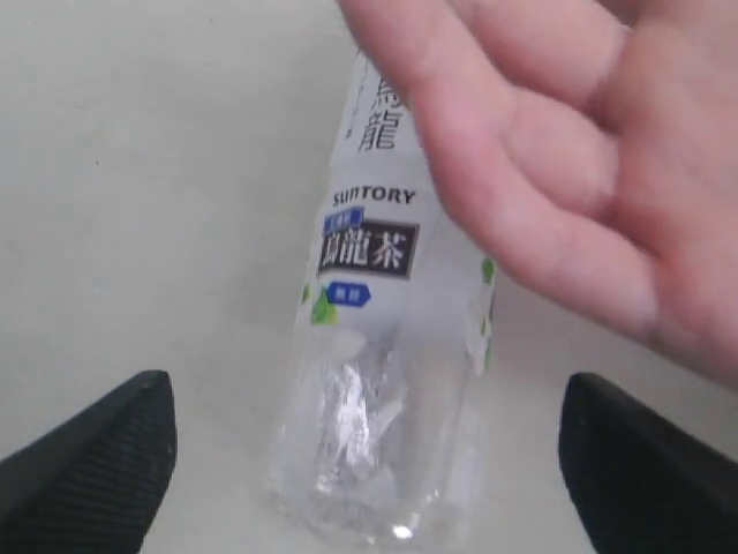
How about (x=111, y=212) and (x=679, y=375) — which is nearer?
(x=679, y=375)

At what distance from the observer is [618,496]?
0.081 meters

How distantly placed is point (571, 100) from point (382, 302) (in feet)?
0.218

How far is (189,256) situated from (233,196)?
0.029 m

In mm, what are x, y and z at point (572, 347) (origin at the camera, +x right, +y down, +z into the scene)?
(69, 32, 193)

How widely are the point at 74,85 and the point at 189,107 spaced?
0.058 meters

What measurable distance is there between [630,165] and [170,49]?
21.5 cm

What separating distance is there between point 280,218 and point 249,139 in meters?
0.038

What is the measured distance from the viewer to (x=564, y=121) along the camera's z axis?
10.5cm

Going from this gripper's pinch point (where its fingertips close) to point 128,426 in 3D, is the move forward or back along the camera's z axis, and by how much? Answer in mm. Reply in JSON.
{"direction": "back", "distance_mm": 30}

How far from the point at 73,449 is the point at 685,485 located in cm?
8.3

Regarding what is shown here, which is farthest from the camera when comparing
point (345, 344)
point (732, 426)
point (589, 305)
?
point (732, 426)

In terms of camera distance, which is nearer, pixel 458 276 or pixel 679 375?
pixel 458 276

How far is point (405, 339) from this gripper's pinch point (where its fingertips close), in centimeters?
2.9

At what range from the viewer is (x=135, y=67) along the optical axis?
25.4 cm

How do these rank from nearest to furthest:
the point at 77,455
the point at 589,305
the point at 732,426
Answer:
1. the point at 77,455
2. the point at 589,305
3. the point at 732,426

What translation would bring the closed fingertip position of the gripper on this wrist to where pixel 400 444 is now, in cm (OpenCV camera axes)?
(0.7, 1.3, 2.0)

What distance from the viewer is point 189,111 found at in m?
0.243

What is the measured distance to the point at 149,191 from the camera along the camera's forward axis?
23.6 cm

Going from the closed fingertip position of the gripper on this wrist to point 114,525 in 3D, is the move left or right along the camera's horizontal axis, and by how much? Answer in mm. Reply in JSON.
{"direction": "left", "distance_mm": 35}

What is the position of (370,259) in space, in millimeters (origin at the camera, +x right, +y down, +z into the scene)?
(1, 1, 151)

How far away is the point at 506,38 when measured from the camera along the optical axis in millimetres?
105

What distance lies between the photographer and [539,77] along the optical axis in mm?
108

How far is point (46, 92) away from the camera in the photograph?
25.9cm

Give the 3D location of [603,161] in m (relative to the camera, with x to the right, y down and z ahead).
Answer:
(0.044, -0.017, 0.106)

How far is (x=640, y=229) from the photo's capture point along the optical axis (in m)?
0.103

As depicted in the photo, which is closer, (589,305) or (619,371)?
(589,305)
